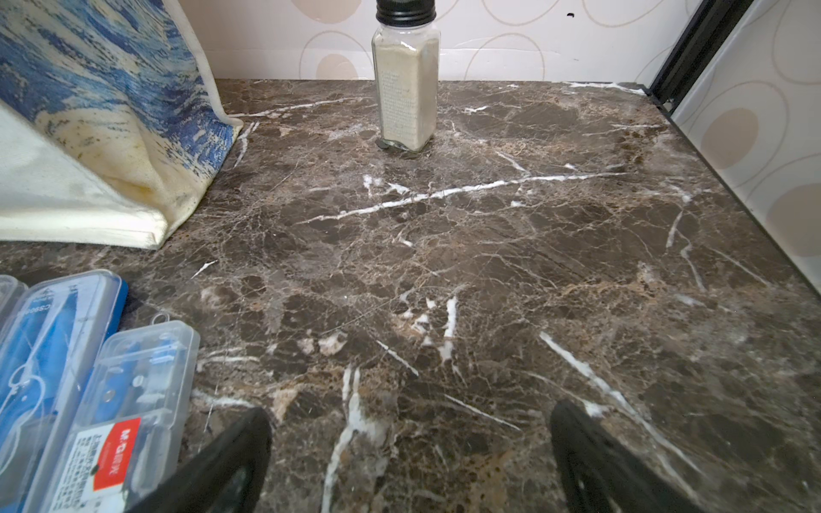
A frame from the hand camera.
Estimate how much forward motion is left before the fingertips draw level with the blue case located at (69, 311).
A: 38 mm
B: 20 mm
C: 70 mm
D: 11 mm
C

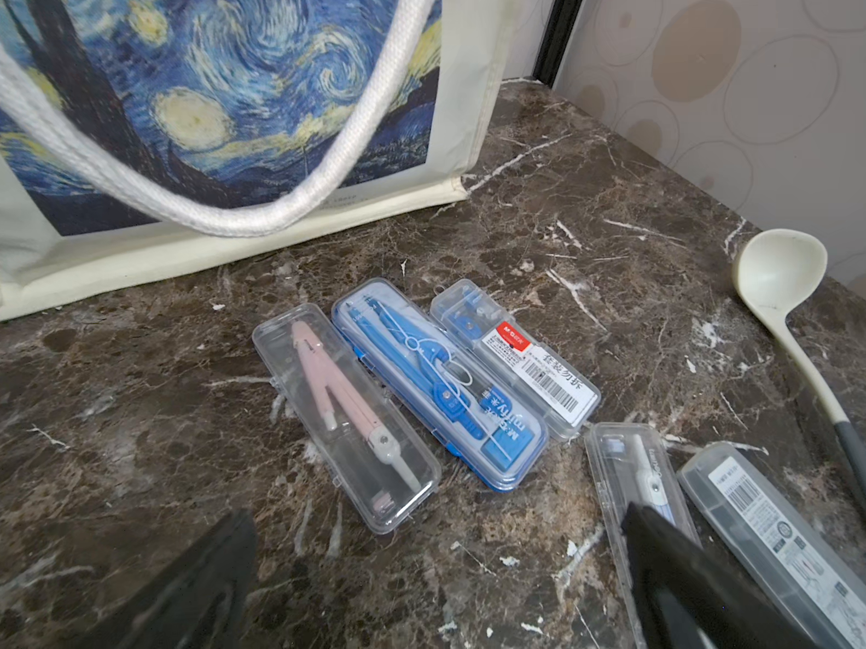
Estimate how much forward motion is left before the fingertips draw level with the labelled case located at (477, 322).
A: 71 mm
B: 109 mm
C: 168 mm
C

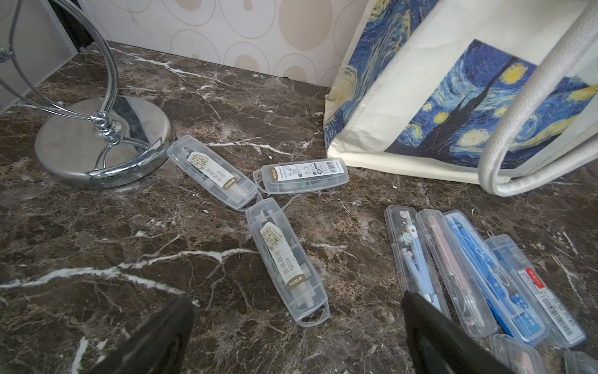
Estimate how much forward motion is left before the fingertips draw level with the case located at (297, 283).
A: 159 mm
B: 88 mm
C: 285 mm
B

